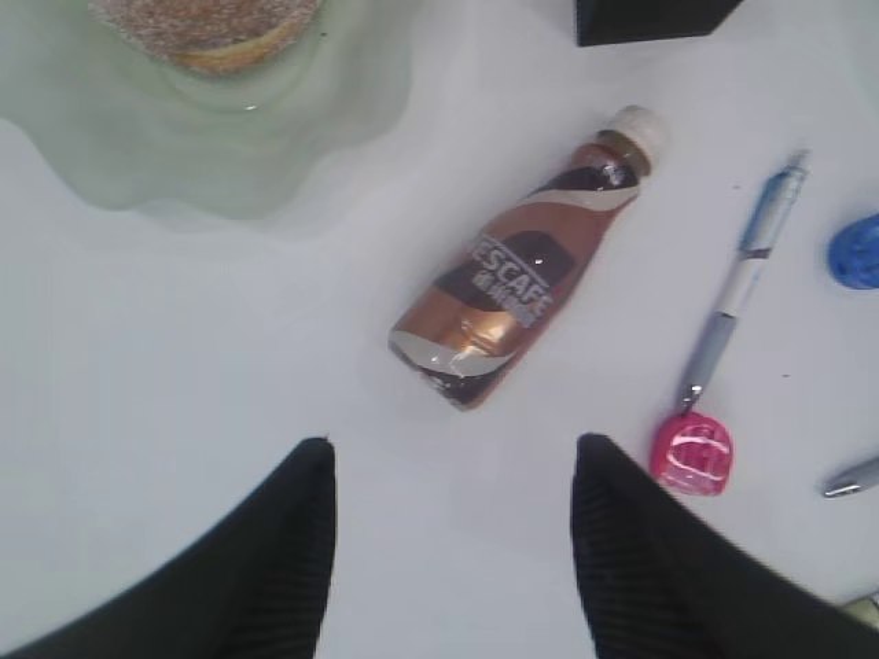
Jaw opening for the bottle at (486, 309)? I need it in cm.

Around 4.7 cm, I'd say.

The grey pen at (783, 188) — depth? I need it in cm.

Estimated at 35.1 cm.

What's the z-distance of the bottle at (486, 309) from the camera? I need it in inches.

Roughly 11.9 in from the viewpoint.

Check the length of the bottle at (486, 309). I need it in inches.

Roughly 6.9 in at its longest.

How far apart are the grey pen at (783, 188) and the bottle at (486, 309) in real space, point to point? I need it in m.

Estimated: 0.175 m.

